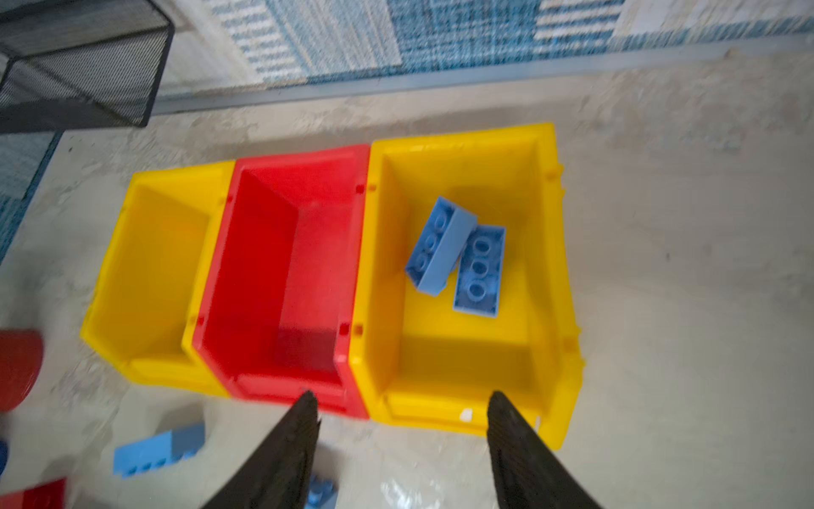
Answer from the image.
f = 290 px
Suppose a light puff of air blows the studs-up blue brick at pixel 174,446 slightly toward the camera's right. Do the studs-up blue brick at pixel 174,446 and the blue studded plastic brick at pixel 450,223 end up further apart or closer together?
(A) closer together
(B) further apart
(A) closer together
If you spun the picture half a turn, which of the blue studded plastic brick at pixel 450,223 or the studs-up blue brick at pixel 174,446 would sit higher in the frame?
(A) the blue studded plastic brick
(B) the studs-up blue brick
(B) the studs-up blue brick
Which object has less sideways clearance from the picture's right border, the blue studded plastic brick at pixel 450,223 or the studs-up blue brick at pixel 174,446?
(A) the studs-up blue brick
(B) the blue studded plastic brick
(B) the blue studded plastic brick
If pixels are streamed from the bottom row upward, does the studs-up blue brick at pixel 174,446 arrive before the blue studded plastic brick at pixel 450,223?
(A) yes
(B) no
(A) yes
If the red container at pixel 272,331 were pushed directly away from the centre of the photo, which way would it move in the image, right or left?
(A) left
(B) right
(A) left
